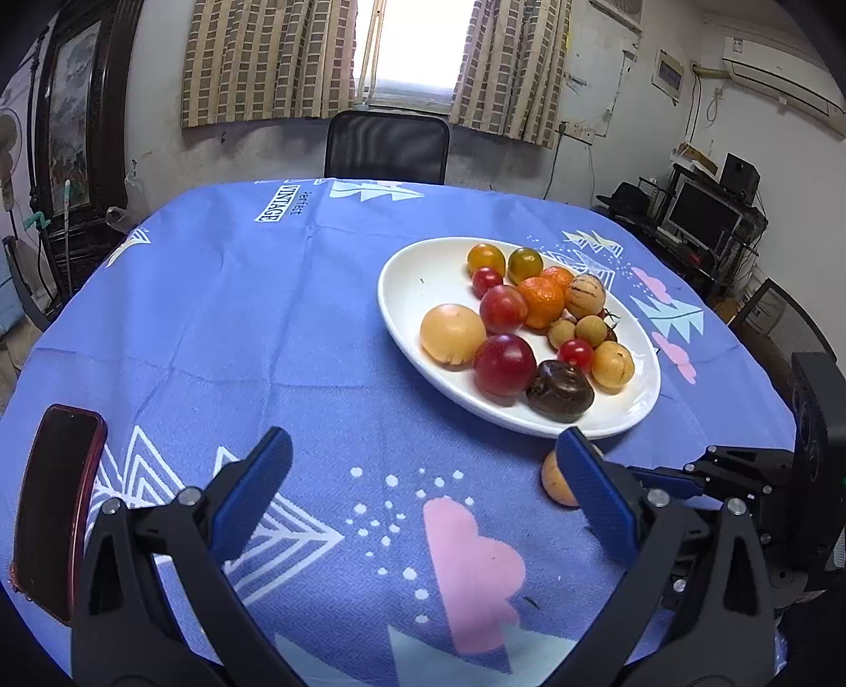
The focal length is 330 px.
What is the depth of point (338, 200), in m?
0.463
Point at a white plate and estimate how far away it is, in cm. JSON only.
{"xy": [427, 275], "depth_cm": 30.9}
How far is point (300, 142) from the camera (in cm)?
106.3
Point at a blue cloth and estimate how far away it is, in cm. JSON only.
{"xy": [233, 318], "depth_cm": 23.2}
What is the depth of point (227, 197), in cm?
43.5
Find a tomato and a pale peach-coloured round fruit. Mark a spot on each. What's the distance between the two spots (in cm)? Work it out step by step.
Tomato: pixel (577, 351), depth ≈ 22.5 cm
Pale peach-coloured round fruit: pixel (453, 332), depth ≈ 21.3 cm
Gap across the image ≈ 9.6 cm
Depth gap = 22.5 − 21.3 = 1.2 cm
Total distance = √(gap across the image² + depth gap²) = √(9.6² + 1.2²) = 9.7 cm
